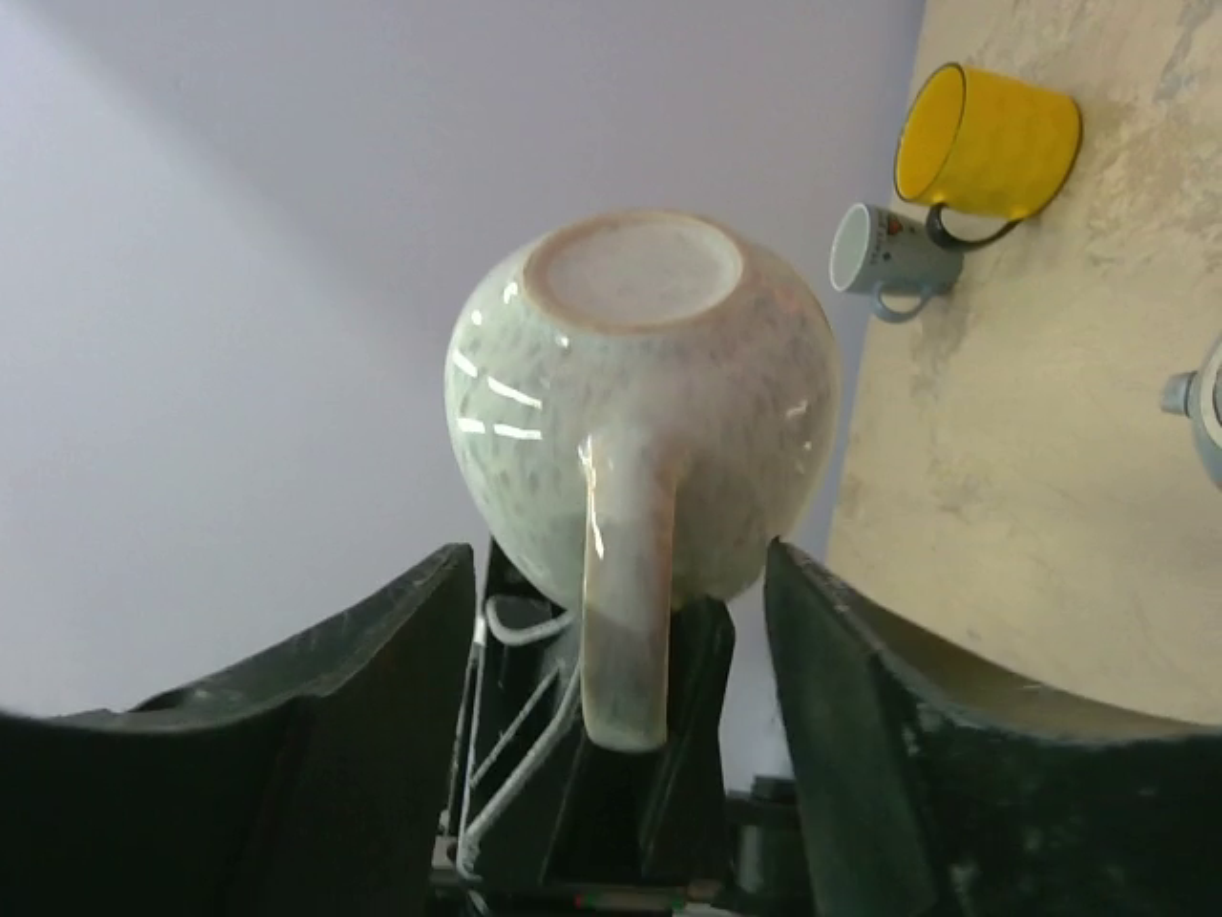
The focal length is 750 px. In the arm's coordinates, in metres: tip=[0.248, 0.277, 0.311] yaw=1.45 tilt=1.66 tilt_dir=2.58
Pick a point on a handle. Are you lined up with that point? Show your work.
Handle: at (631, 467)
Going straight down, the gripper lands at: (618, 560)
Gap right in the picture ≈ 0.022 m
Gap up in the picture ≈ -0.003 m
Picture right, in the arm's axes = (cos(yaw), sin(yaw)) = (cos(1.45), sin(1.45)) = (0.121, 0.993)
Picture up, in the arm's axes = (-sin(yaw), cos(yaw)) = (-0.993, 0.121)
Move = gap right × picture right + gap up × picture up = 0.022 × (0.121, 0.993) + (-0.003) × (-0.993, 0.121) = (0.006, 0.021) m
Goal = tip + move = (0.248, 0.277) + (0.006, 0.021) = (0.254, 0.298) m
Distance to move = √(0.006² + 0.021²) = 0.022 m
Lined up (within 0.02 m)? 0.022 ≥ 0.02, so no
